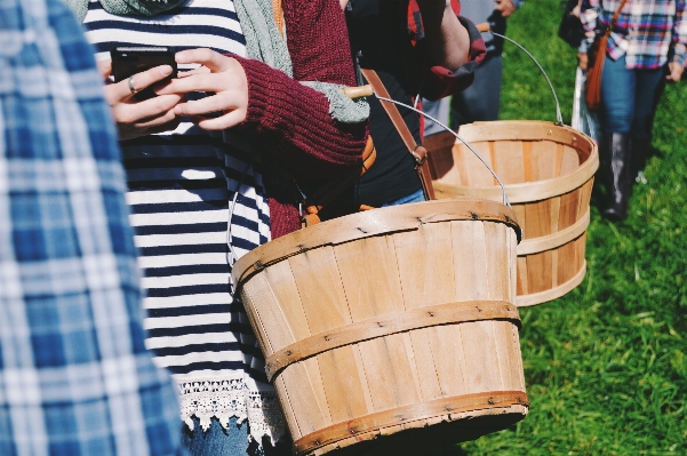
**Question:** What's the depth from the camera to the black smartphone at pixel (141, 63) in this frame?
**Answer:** 165.8 centimeters

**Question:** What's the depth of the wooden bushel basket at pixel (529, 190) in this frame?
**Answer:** 256.5 centimeters

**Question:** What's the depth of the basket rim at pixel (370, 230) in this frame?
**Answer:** 175.0 centimeters

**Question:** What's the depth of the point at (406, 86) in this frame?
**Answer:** 230.0 centimeters

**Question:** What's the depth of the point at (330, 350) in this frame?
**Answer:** 178.4 centimeters

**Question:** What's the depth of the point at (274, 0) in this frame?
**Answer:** 181.4 centimeters

